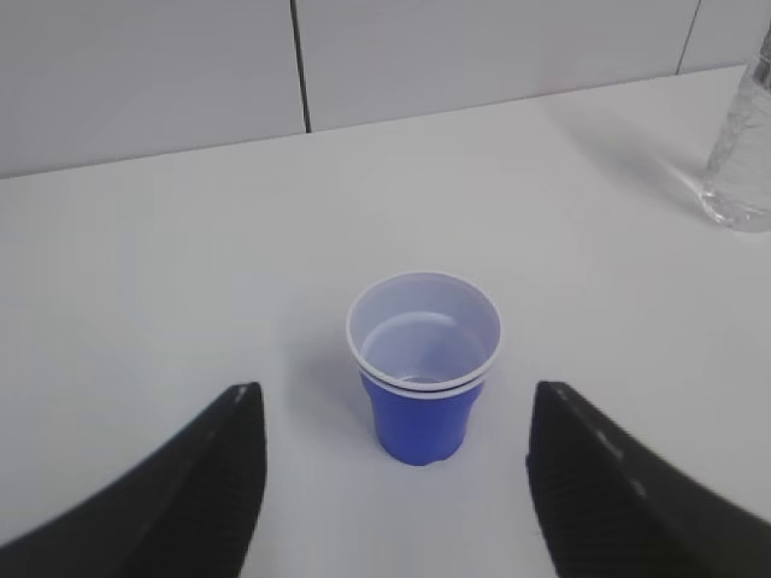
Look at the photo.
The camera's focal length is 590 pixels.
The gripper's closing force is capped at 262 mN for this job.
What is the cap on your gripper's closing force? 262 mN
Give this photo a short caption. Blue cup between dark gripper fingers
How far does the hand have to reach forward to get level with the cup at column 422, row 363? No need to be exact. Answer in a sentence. It's 0.17 m.
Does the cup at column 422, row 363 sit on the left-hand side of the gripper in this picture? No
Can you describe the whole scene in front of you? A blue cup with a white inside stands upright on a plain white surface, between two dark, blurry gripper fingers. A clear, transparent object is partly visible at the upper right. Behind the surface are pale panels with dark vertical seams.
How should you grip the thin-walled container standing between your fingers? Gently, so it isn't crushed
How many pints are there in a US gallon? 8 pints
